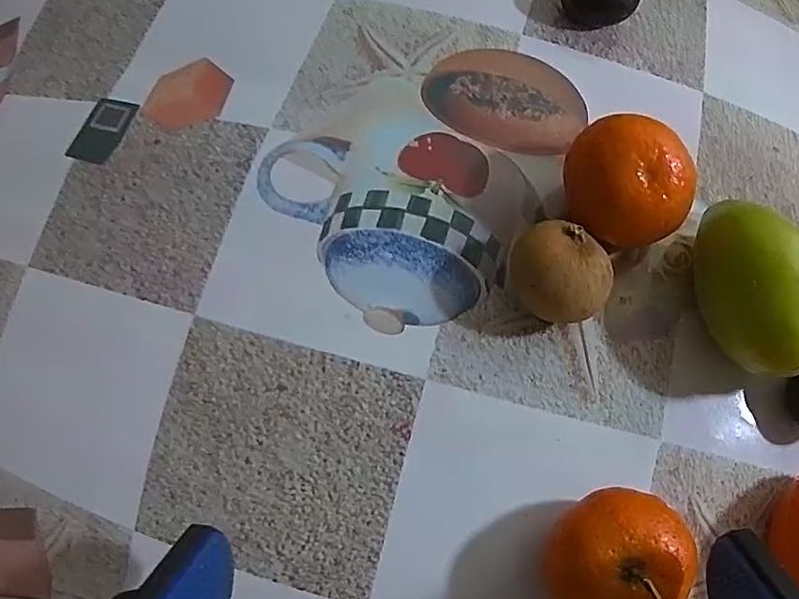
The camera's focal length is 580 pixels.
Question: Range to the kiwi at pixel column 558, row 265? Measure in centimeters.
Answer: The camera is 13.3 centimeters from the kiwi at pixel column 558, row 265.

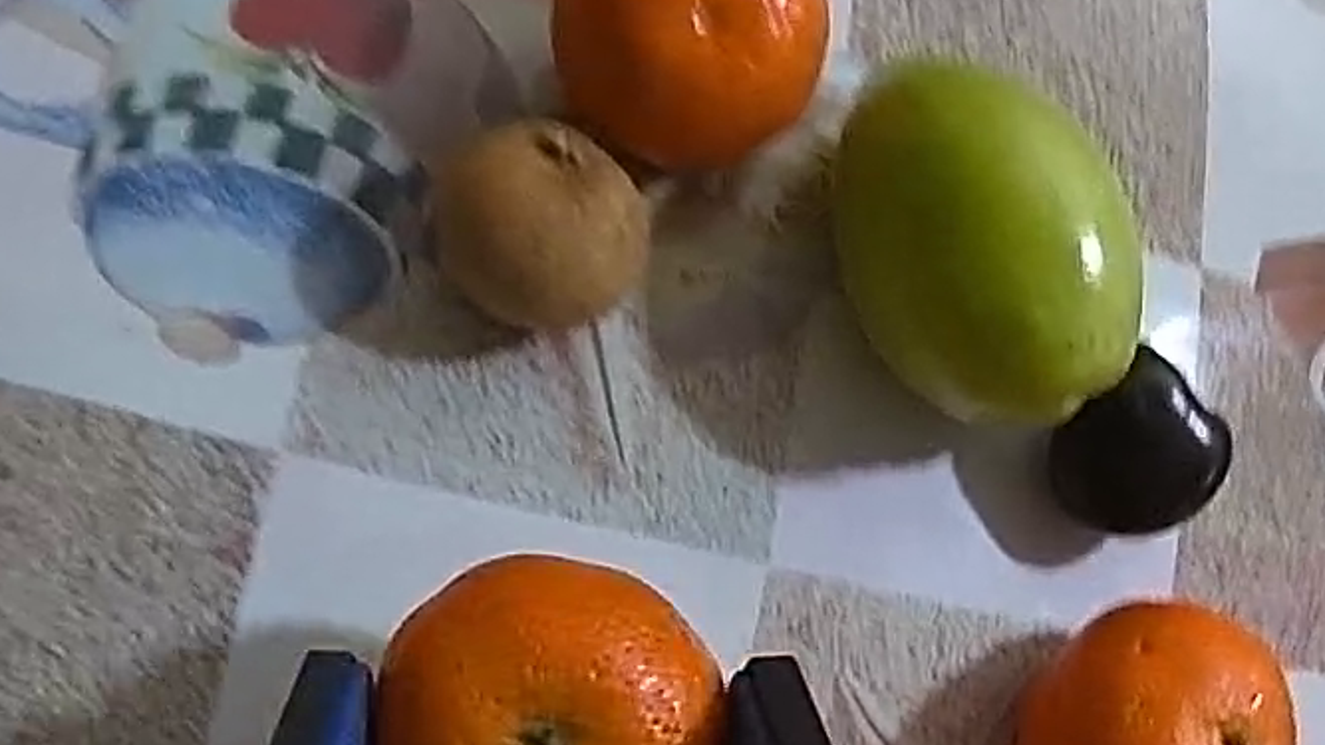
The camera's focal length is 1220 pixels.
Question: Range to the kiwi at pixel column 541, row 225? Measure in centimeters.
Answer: The camera is 14.2 centimeters from the kiwi at pixel column 541, row 225.

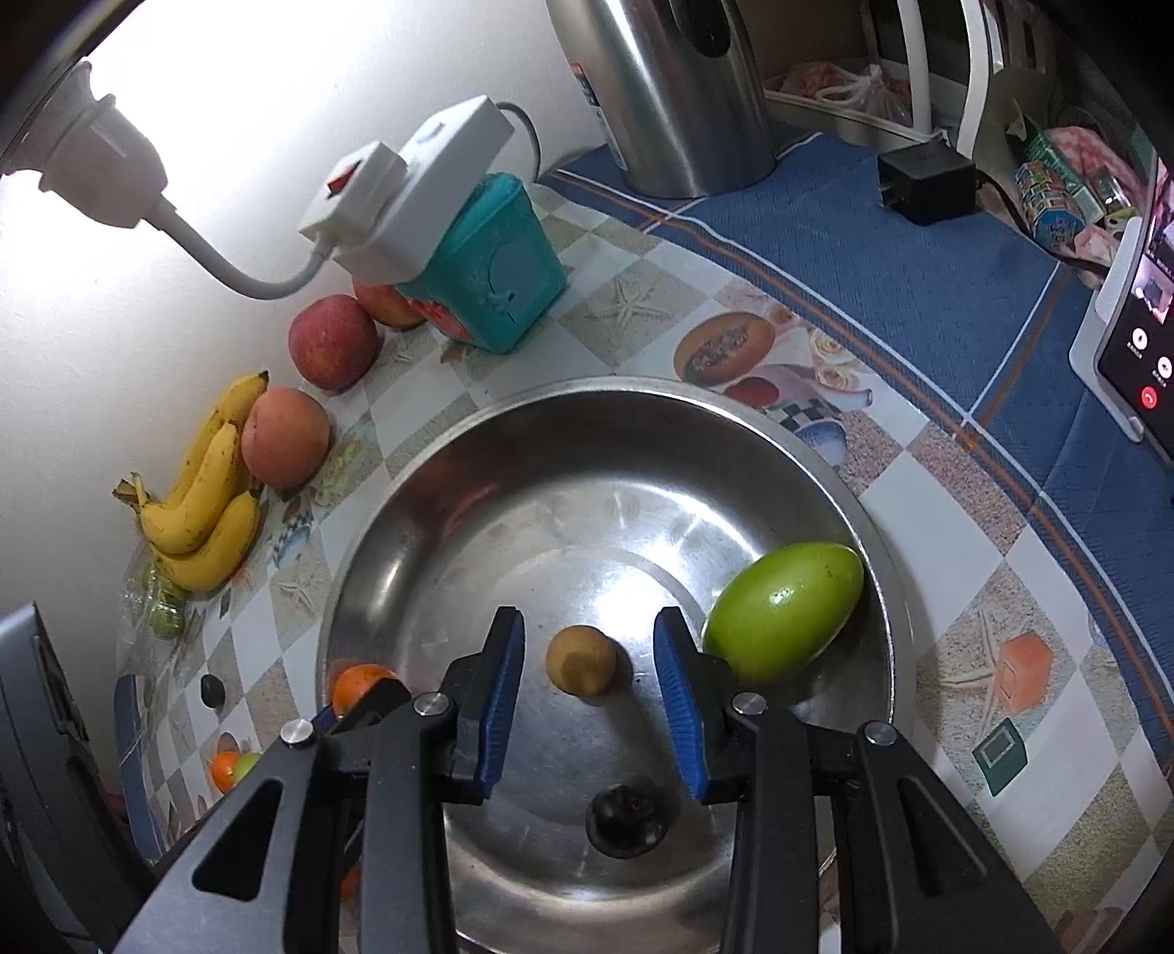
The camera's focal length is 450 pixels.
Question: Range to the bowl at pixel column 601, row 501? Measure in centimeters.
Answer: The camera is 18.5 centimeters from the bowl at pixel column 601, row 501.

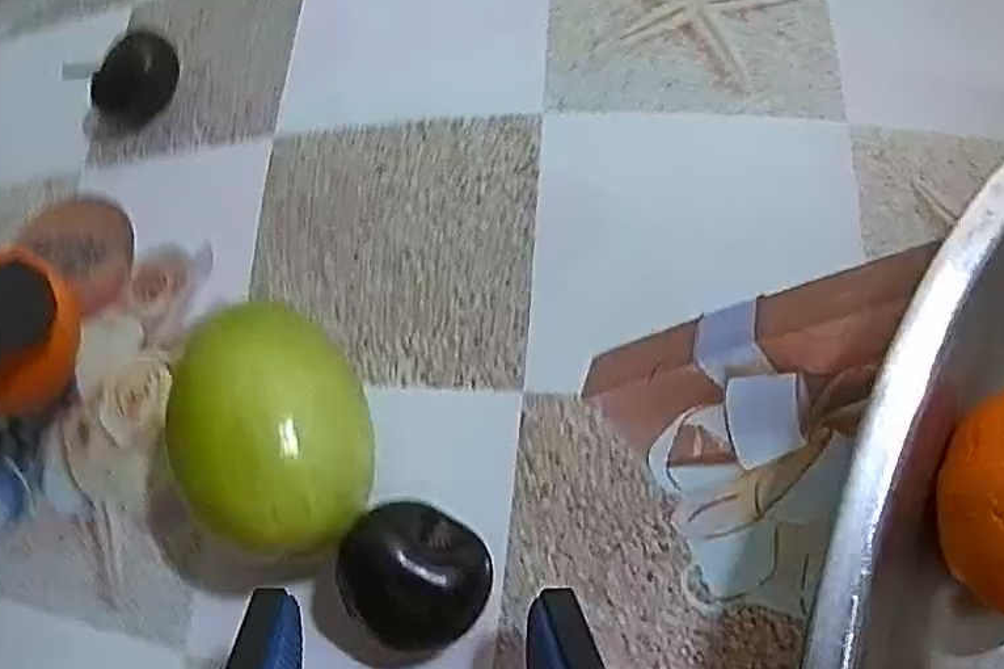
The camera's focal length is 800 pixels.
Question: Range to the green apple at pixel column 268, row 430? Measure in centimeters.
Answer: The camera is 13.1 centimeters from the green apple at pixel column 268, row 430.

